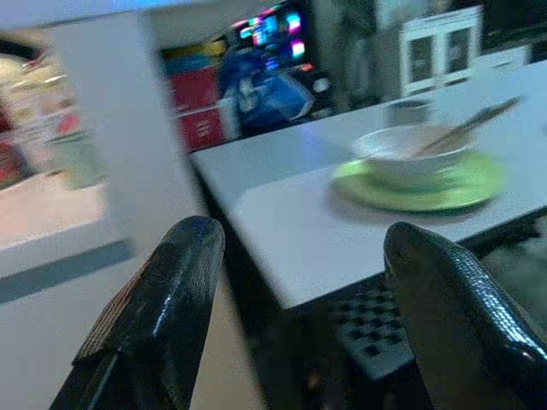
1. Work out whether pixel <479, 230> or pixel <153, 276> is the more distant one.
pixel <479, 230>
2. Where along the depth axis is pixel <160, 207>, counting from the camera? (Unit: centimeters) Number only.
42.5
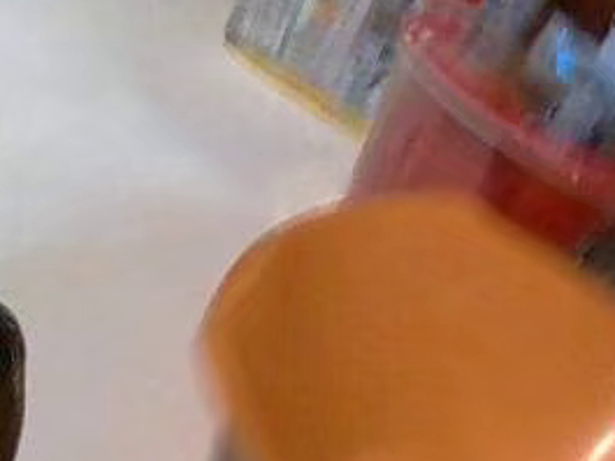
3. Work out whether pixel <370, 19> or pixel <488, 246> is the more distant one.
pixel <370, 19>
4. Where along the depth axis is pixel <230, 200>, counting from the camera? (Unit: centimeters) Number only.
35.6
